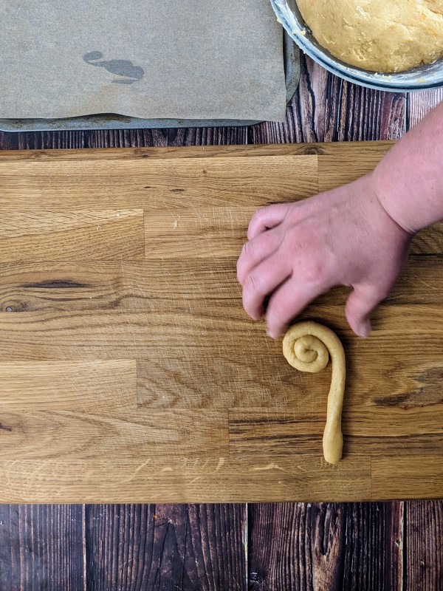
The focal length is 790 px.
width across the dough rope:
1.8 inches
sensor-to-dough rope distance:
28.9 inches
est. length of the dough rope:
5.1 inches
